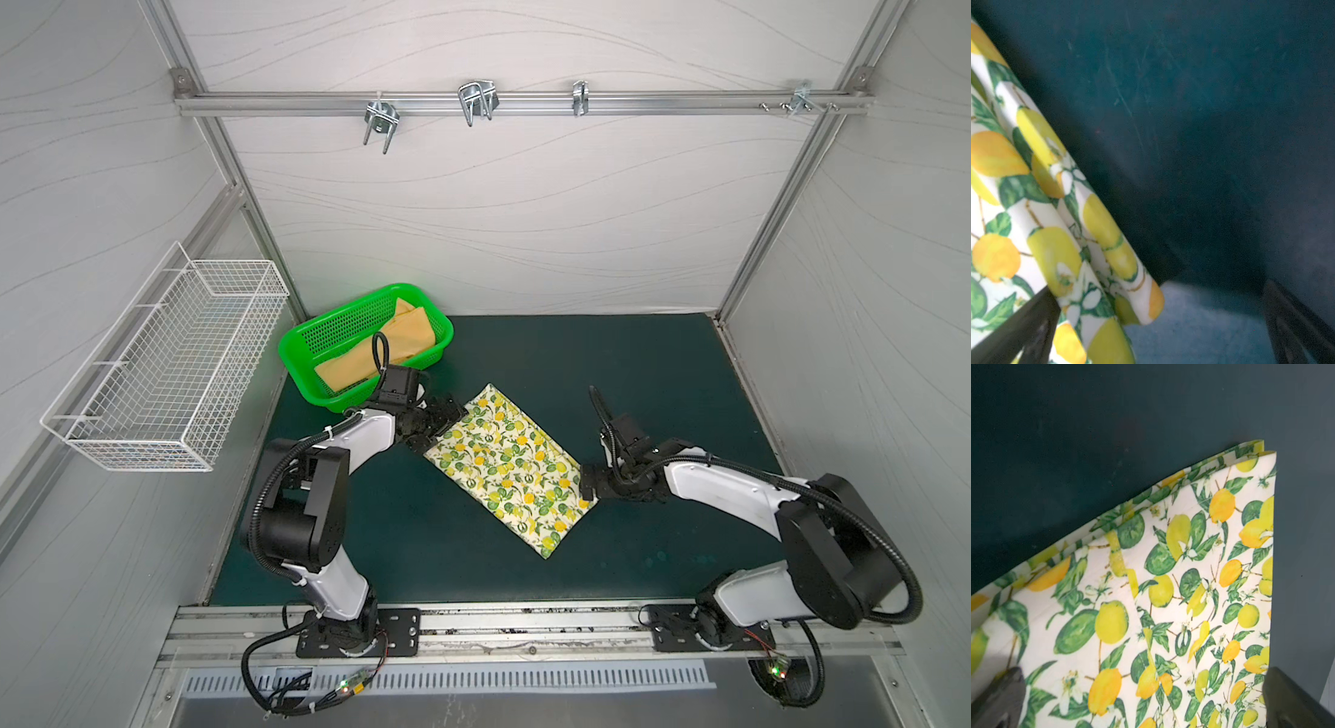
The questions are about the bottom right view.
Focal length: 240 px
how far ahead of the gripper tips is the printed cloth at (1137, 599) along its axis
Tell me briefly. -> That'd be 0.046 metres.
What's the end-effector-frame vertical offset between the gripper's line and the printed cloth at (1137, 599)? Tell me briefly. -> Offset is 0.004 metres up.
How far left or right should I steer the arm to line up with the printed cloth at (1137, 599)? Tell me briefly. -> 0.001 metres to the left.
